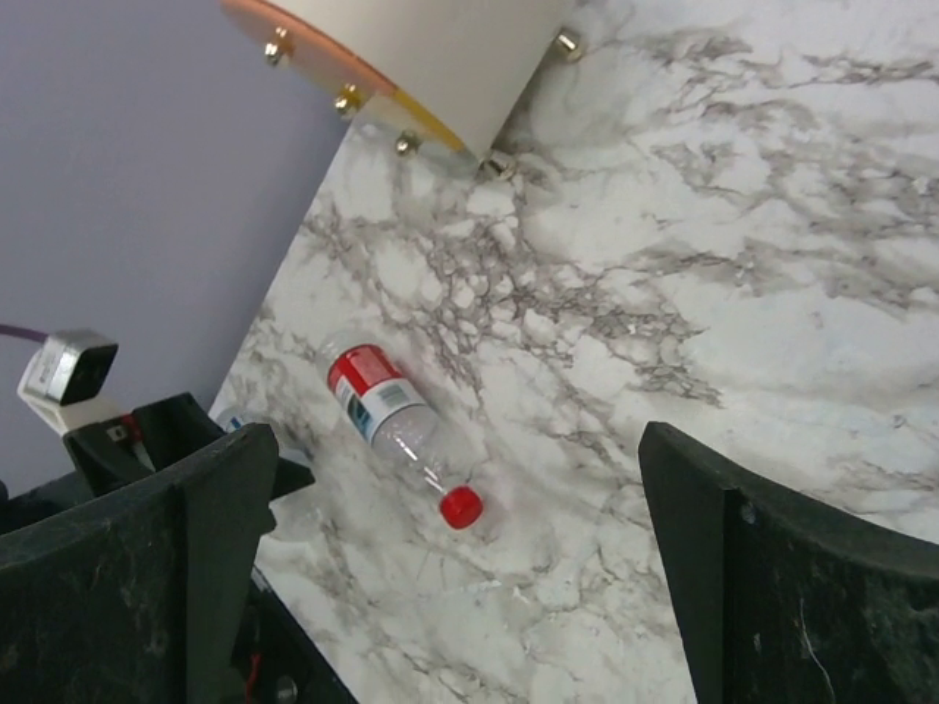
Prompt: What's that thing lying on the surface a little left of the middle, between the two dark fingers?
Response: It's a clear plastic bottle with a red cap.

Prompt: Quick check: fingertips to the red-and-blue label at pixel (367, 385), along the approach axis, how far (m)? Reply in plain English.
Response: Estimated 0.255 meters.

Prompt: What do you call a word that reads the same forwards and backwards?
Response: A palindrome

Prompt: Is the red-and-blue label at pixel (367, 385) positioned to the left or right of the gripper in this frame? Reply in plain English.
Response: The red-and-blue label at pixel (367, 385)? left.

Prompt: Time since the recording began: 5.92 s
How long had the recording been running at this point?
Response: It had been running for 5.92 seconds.

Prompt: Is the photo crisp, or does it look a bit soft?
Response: It looks a bit soft, with fine details slightly blurred.

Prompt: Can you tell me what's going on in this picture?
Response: A clear plastic bottle lies on a marble-patterned surface, with black gripper fingers in the foreground, another dark device at the left and a pale object with brass-coloured fittings at the top.

